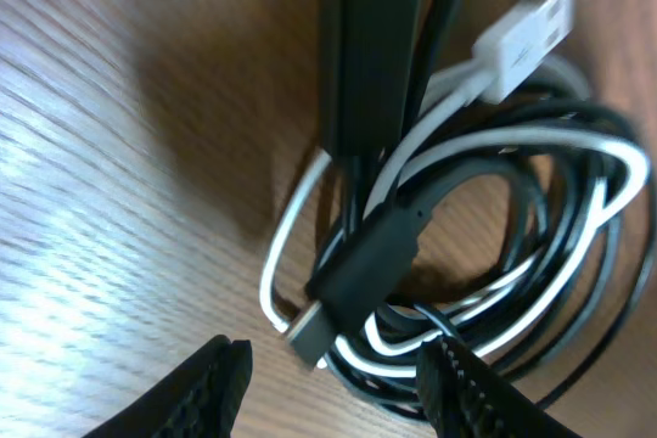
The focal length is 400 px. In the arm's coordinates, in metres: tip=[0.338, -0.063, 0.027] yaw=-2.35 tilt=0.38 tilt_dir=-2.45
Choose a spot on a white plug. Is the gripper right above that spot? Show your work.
White plug: at (528, 35)
Where the gripper would land: (288, 270)
Offset right in the picture ~ 0.050 m
Offset up in the picture ~ 0.070 m
Picture right, in the arm's axes = (cos(yaw), sin(yaw)) = (cos(-2.35), sin(-2.35)) = (-0.703, -0.711)
Picture up, in the arm's axes = (-sin(yaw), cos(yaw)) = (0.711, -0.703)
Move = offset right * picture right + offset up * picture up = 0.050 * (-0.703, -0.711) + 0.070 * (0.711, -0.703) = (0.015, -0.085) m
Goal = tip + move = (0.338, -0.063) + (0.015, -0.085) = (0.353, -0.148) m
Length of the move = sqrt(0.015**2 + (-0.085)**2) = 0.086 m
Lined up (within 0.02 m)? 0.086 >= 0.02, so no
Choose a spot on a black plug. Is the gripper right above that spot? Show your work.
Black plug: at (363, 268)
Where the gripper would land: (288, 270)
Offset right in the picture ~ 0.010 m
Offset up in the picture ~ 0.021 m
Picture right, in the arm's axes = (cos(yaw), sin(yaw)) = (cos(-2.35), sin(-2.35)) = (-0.703, -0.711)
Picture up, in the arm's axes = (-sin(yaw), cos(yaw)) = (0.711, -0.703)
Move = offset right * picture right + offset up * picture up = 0.010 * (-0.703, -0.711) + 0.021 * (0.711, -0.703) = (0.008, -0.022) m
Goal = tip + move = (0.338, -0.063) + (0.008, -0.022) = (0.346, -0.085) m
Length of the move = sqrt(0.008**2 + (-0.022)**2) = 0.023 m
Lined up (within 0.02 m)? 0.023 >= 0.02, so no
